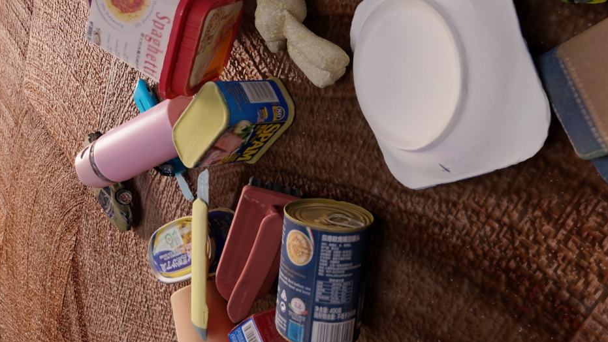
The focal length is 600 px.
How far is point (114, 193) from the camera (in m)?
0.849
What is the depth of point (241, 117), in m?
0.571
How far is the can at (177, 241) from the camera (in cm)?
69.9
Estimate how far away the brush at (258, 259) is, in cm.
58.7
